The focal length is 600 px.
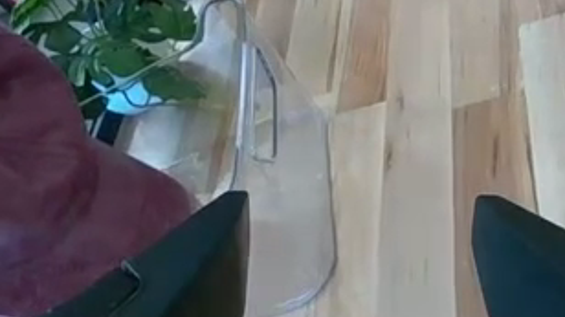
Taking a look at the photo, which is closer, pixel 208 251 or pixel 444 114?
pixel 208 251

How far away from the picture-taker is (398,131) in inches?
15.26

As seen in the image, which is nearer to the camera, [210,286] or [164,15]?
[210,286]

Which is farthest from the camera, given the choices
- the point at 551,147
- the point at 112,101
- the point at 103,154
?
the point at 112,101

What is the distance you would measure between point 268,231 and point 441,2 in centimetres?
20.9

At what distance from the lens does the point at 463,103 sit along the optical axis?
36.9 centimetres

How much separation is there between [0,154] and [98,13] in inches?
7.49

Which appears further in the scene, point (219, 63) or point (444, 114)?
point (219, 63)

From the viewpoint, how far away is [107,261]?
0.381 meters

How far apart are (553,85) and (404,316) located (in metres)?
0.159

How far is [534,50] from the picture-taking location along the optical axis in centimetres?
35.8

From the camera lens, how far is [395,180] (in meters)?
0.367

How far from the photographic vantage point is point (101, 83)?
1.542ft

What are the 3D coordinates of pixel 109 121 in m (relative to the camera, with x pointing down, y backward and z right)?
(-0.036, -0.579, -0.165)

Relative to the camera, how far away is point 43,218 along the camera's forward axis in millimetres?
350

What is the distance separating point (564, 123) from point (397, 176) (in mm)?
103

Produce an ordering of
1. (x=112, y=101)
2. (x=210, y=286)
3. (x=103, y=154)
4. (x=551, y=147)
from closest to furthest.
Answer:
(x=210, y=286) < (x=551, y=147) < (x=103, y=154) < (x=112, y=101)

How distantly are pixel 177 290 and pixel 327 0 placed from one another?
469mm

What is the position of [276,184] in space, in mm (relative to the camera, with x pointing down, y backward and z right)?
(18, -427, -4)

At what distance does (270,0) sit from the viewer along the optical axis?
564 millimetres

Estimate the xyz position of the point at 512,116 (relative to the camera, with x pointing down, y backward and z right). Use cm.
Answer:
(-2.5, -34.3, 13.6)

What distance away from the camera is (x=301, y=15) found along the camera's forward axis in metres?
0.521
